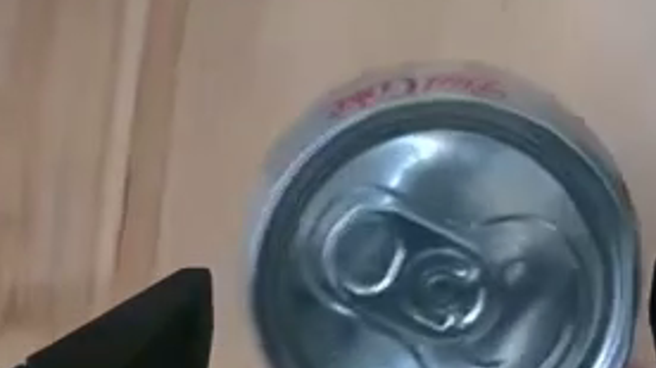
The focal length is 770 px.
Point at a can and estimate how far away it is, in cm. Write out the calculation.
Pixel: (445, 238)
Endpoints: (250, 270), (638, 270)
Size in pixels = 638 − 250 = 388 px
Real size ≈ 5.6 cm
Distance from the camera = focal length × real size ÷ size in pixels = 770 × 5.6 ÷ 388 = 11.1 cm
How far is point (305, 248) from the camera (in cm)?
11.3
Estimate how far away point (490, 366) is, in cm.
11.2
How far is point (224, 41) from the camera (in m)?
0.23
